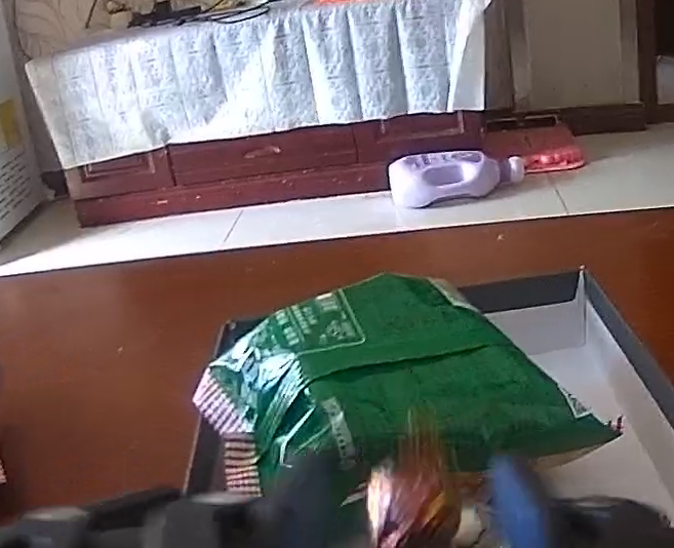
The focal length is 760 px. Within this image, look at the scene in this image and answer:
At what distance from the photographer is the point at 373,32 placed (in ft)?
5.831

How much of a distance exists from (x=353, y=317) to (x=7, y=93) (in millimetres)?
2265

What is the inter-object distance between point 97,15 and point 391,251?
6.884 feet

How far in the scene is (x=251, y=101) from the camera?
1906mm

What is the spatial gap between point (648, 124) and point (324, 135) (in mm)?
1033

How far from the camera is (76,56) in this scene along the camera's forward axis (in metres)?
1.899

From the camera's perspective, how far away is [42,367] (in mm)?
430

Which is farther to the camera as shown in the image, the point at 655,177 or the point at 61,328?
the point at 655,177

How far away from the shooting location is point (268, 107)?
6.261 ft

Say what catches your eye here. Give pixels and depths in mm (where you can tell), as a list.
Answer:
- grey open box [642,369]: 273 mm
- large green snack bag [396,380]: 243 mm
- red-gold wrapped candy [411,523]

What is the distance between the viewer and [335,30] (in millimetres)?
1788

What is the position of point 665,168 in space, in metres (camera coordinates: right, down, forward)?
(0.851, -0.278, 1.855)

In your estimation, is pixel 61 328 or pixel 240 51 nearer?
pixel 61 328

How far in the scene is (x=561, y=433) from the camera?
239 millimetres

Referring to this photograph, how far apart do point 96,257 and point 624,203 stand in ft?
4.284

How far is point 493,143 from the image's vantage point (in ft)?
6.558

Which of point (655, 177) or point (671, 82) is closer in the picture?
point (655, 177)

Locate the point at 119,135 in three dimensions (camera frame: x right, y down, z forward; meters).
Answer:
(-0.593, -0.372, 1.998)
